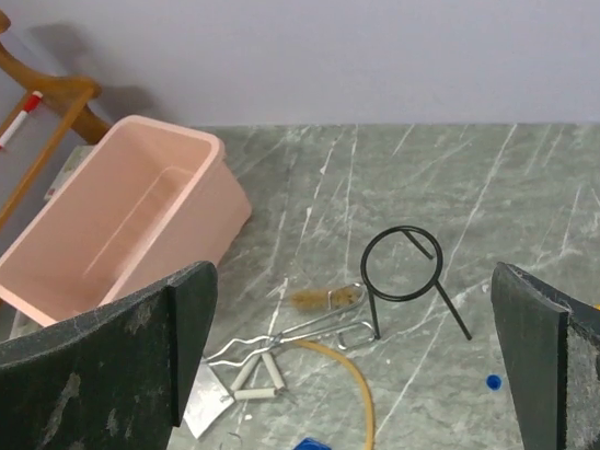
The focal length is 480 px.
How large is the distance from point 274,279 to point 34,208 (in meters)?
0.471

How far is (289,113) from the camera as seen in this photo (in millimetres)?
788

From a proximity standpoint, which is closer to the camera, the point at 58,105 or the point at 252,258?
the point at 252,258

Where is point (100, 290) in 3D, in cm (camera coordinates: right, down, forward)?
(-29.1, 9.7, 75.5)

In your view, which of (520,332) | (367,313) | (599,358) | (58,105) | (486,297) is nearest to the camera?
(599,358)

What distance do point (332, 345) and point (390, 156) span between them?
0.287m

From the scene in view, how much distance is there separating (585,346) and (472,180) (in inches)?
22.43

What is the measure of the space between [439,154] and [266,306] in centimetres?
31.7

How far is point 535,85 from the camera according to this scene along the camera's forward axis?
568 mm

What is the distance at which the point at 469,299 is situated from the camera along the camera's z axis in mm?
535

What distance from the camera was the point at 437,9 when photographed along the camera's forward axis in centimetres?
52.5

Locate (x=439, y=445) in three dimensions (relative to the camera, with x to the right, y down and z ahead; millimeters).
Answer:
(143, 225, 473)

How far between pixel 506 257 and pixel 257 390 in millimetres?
335

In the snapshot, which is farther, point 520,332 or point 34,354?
point 520,332

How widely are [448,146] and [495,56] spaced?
0.145 m

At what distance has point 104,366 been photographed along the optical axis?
98 mm

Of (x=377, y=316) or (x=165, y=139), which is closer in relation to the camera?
(x=377, y=316)

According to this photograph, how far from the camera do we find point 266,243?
696 millimetres

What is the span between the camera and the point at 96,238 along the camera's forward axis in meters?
0.736

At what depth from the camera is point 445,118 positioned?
674 mm

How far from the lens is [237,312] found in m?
0.656

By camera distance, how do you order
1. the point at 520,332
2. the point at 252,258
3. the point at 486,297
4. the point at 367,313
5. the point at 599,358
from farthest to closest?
the point at 252,258
the point at 367,313
the point at 486,297
the point at 520,332
the point at 599,358

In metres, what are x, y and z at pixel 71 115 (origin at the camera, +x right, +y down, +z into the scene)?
(-0.339, -0.166, 0.766)
